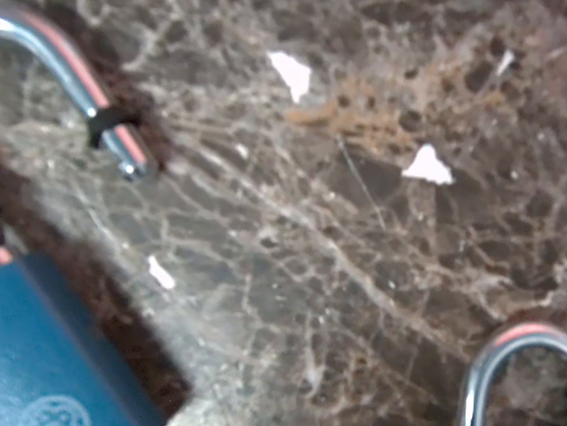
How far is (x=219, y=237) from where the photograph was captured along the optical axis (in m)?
0.096

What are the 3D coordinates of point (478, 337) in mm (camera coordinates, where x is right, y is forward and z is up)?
(36, 87, -21)

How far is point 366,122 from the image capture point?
0.092 meters

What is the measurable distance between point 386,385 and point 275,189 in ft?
0.127

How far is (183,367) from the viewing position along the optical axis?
0.097m

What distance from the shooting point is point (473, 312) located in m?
0.088

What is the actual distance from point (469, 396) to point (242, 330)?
4.2 cm

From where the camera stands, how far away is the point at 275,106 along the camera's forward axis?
0.312 feet

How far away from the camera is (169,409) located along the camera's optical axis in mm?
97

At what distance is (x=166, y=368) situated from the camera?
9.7 cm

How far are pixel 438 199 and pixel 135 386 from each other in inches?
2.39

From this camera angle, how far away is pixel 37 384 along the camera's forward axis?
8.7cm

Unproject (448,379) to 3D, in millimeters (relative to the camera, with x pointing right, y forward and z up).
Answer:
(30, 88, -29)

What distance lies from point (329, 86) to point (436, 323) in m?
0.044

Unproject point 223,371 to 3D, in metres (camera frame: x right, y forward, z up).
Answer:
(-0.010, 0.095, -0.027)

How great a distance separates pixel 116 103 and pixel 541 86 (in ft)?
0.237

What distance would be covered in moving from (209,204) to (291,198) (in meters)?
0.015

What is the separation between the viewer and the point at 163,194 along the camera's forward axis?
9.8cm
